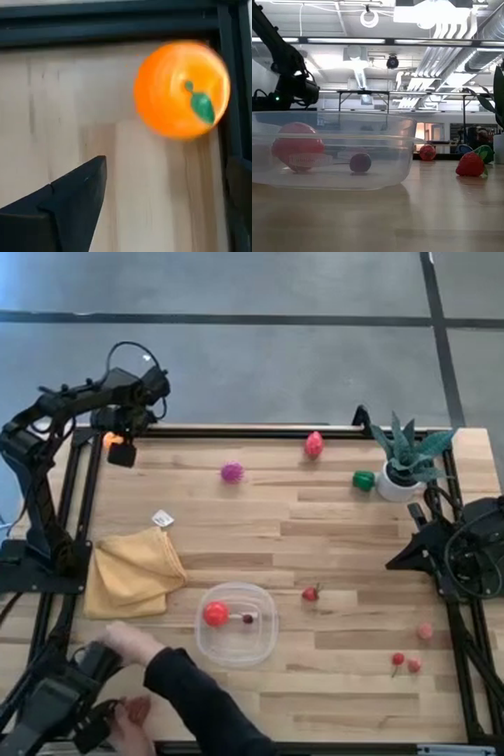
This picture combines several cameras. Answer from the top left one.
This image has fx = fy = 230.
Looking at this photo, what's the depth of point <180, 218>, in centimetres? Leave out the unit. 15.1
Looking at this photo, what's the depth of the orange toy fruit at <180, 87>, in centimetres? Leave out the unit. 10.5
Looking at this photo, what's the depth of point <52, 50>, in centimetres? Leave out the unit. 15.3
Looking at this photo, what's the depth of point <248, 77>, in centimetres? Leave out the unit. 12.9
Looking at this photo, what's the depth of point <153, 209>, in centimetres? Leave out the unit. 15.2
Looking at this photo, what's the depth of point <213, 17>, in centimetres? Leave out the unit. 13.1
